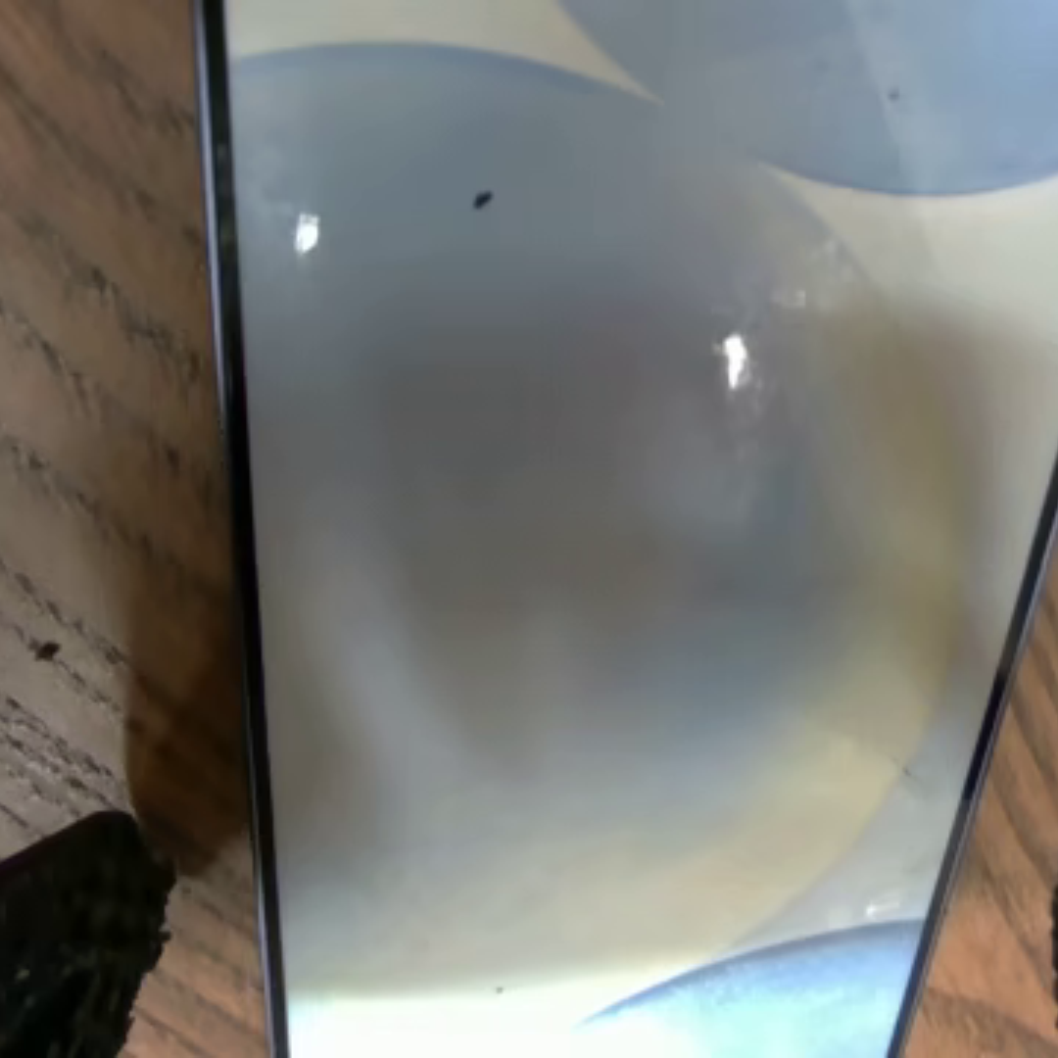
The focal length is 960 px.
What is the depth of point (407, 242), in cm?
7.9
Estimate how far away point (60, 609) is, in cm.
8.9
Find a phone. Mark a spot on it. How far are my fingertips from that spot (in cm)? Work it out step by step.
Where the fingertips would meet: at (610, 868), depth ≈ 9.5 cm
Phone: at (671, 260), depth ≈ 8.2 cm
Ahead = object depth - fingertip depth = 8.2 - 9.5 = -1.3 cm
Right of the fingertips ≈ 0.5 cm
Down from the fingertips ≈ -5.7 cm
Distance = √(ahead² + right² + down²) = √((-1.3)² + 0.5² + (-5.7)²) = 5.9 cm
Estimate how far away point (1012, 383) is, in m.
0.094
